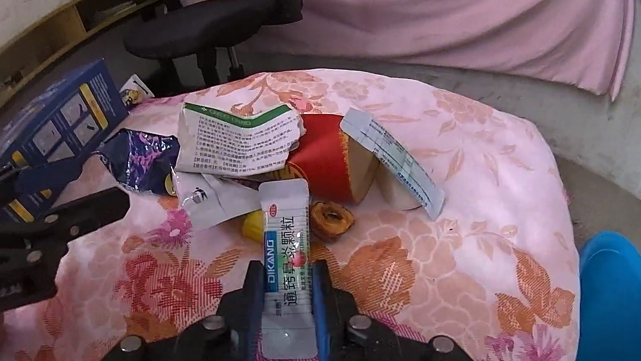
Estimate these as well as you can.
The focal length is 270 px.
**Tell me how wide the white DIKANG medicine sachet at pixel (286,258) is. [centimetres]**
approx. 1.8 cm

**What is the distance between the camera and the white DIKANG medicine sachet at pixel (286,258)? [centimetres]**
approx. 11.1 cm

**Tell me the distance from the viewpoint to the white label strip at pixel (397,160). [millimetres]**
approx. 136 mm

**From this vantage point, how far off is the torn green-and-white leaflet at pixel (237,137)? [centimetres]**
approx. 15.0 cm

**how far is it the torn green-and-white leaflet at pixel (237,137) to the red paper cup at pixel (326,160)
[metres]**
approx. 0.052 m

